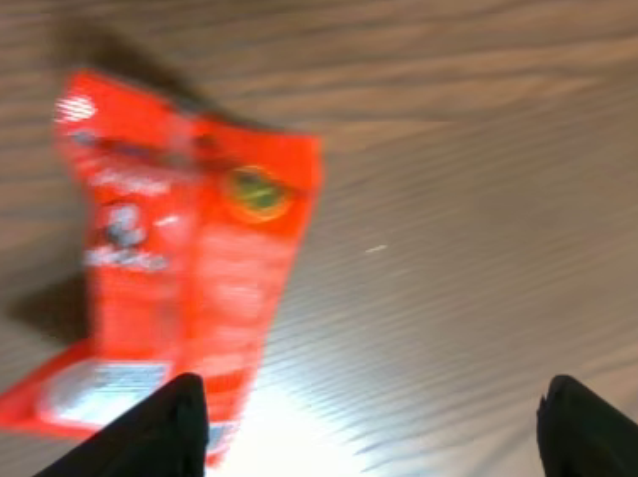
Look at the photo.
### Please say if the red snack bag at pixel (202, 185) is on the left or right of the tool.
Left

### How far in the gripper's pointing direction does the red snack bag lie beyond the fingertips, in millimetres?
130 mm

